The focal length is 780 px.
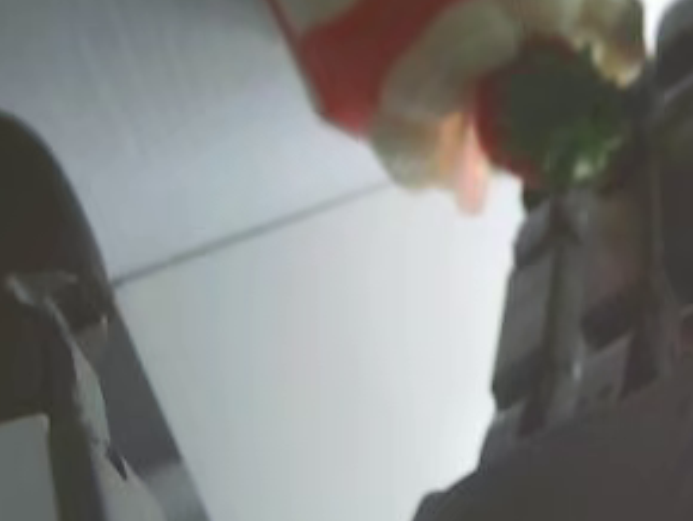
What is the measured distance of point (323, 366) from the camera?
0.725 feet

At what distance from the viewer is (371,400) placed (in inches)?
8.52

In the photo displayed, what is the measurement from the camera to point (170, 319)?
0.228m

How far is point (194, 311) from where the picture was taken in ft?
0.750

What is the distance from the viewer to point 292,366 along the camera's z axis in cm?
22.1
